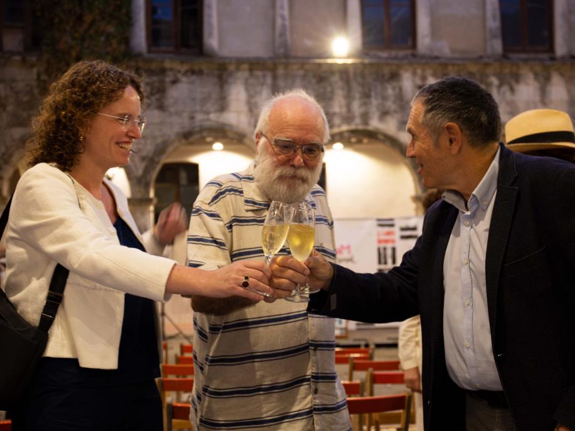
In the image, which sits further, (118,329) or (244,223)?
(244,223)

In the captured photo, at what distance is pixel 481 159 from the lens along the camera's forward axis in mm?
2348

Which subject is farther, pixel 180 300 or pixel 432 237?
pixel 180 300

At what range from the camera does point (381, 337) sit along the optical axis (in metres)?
13.3

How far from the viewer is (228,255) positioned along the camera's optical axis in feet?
8.60

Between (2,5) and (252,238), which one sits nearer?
(252,238)

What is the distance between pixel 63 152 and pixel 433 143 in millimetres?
1237

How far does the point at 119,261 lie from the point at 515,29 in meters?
14.0

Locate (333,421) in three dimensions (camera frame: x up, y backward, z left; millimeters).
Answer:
(-751, -2588, -168)

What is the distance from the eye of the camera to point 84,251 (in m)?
2.06

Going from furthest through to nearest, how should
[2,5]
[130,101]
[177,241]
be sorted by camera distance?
[2,5] > [177,241] > [130,101]

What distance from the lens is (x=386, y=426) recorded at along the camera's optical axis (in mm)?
6299

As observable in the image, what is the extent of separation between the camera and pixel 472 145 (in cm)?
234

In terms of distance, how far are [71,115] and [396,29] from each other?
499 inches

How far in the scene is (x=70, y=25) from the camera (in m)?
12.2

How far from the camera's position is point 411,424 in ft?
19.7

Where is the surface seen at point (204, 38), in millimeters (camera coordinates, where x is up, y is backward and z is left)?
(3370, -13598, 1589)

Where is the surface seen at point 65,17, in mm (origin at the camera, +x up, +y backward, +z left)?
(3380, -12187, 3777)

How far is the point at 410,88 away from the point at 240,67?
10.7ft

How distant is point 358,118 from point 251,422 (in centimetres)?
1158

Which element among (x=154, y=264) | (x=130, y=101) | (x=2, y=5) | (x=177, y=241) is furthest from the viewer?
(x=2, y=5)

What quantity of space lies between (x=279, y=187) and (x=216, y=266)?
0.42 m

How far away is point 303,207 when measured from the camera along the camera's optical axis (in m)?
2.15
